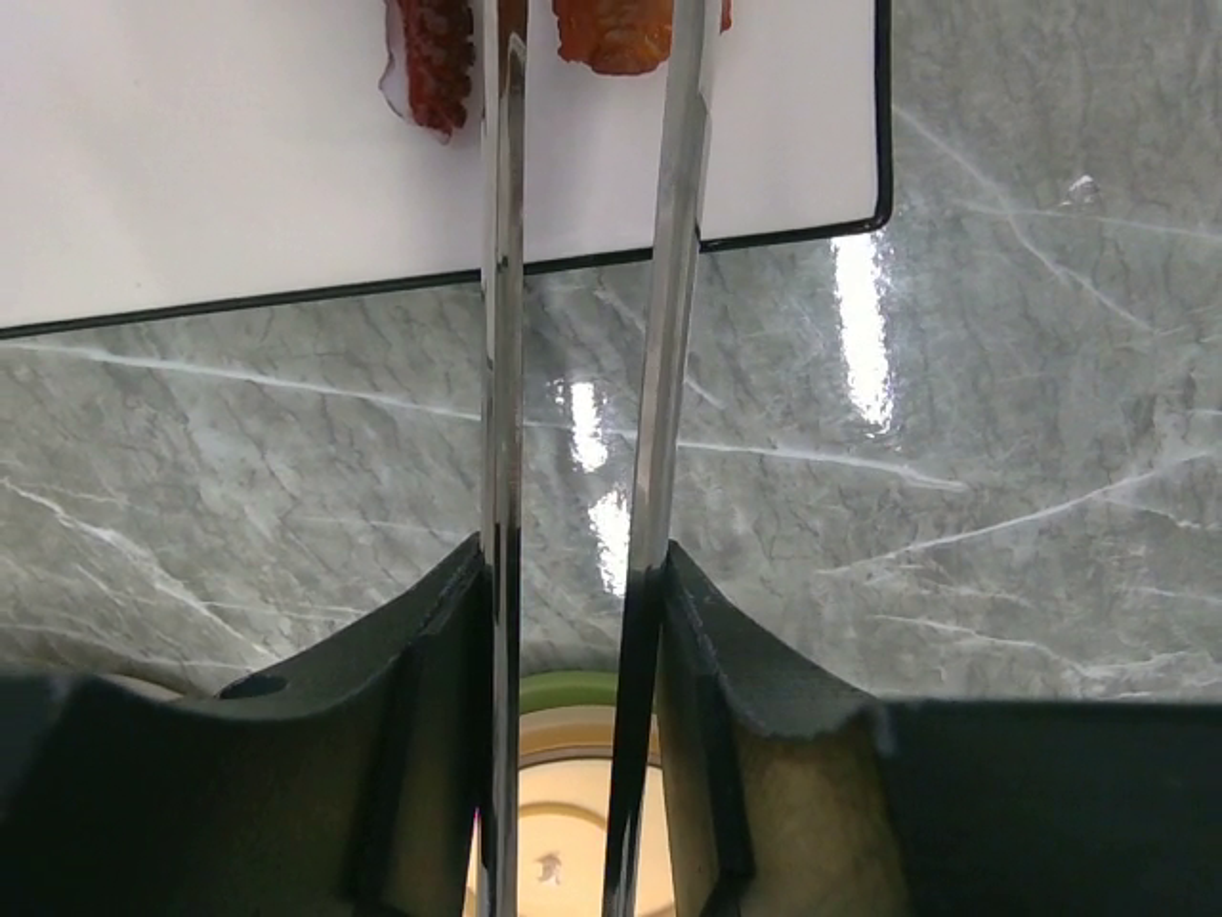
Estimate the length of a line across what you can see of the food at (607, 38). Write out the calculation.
Real size ≈ 2.2 cm
Edge pixels: (560, 38), (671, 38)
Size in the image = 671 − 560 = 111 px
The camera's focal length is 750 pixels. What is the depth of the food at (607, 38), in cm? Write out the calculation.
Distance from the camera = focal length × real size / size in the image = 750 × 2.2 / 111 = 14.9 cm
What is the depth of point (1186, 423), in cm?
20.7
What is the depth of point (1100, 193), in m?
0.181
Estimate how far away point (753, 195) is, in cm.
15.9
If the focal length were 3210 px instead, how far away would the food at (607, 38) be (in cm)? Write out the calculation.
Distance from the camera = focal length × real size / size in the image = 3210 × 2.2 / 111 = 63.6 cm
